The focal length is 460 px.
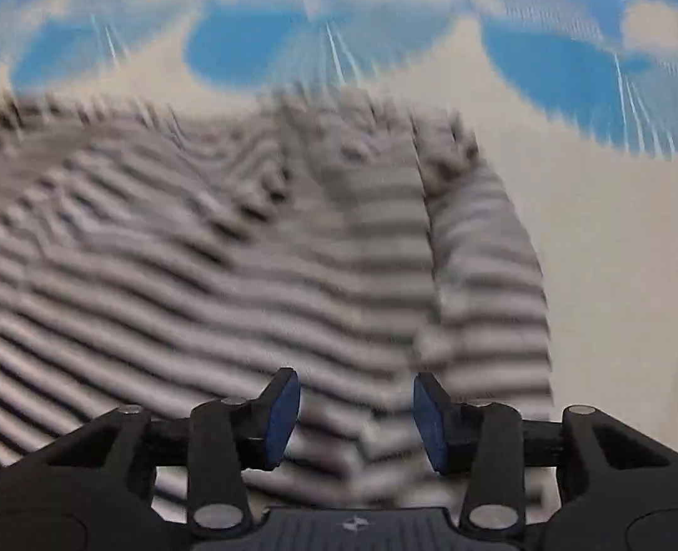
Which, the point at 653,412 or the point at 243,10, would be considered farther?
the point at 243,10

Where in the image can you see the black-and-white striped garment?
(186, 278)

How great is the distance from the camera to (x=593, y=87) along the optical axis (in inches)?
12.88

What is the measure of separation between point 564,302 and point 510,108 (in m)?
0.164

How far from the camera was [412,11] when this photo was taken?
15.86 inches

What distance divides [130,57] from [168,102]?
4.82 inches

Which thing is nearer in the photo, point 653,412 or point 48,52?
point 653,412

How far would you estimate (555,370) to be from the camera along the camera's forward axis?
0.220m

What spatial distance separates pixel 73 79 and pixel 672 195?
57.4 centimetres

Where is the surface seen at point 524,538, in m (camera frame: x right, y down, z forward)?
(0.025, 0.036, 0.053)

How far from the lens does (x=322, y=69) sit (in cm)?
36.5

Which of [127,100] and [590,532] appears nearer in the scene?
[590,532]

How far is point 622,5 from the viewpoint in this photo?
39.8 cm

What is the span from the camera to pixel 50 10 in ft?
1.817

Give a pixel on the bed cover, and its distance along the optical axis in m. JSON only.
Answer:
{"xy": [673, 303], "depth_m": 0.228}

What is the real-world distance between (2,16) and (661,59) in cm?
103.6

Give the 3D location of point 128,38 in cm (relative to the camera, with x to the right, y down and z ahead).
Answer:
(-24.5, -27.0, 44.7)

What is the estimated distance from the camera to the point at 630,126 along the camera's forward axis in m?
0.301

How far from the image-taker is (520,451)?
74 mm
